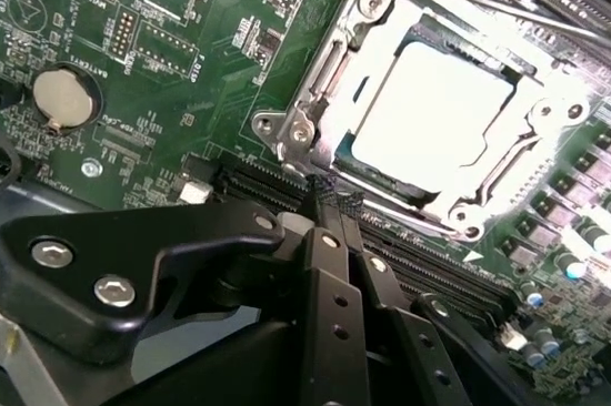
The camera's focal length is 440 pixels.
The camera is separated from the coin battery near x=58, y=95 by 5.9 in.
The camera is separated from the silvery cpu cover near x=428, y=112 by 5.8 in.
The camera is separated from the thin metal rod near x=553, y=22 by 5.4 in.
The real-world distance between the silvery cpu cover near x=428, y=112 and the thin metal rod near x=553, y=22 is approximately 1.8 in.
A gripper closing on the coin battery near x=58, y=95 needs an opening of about 0.9 in.
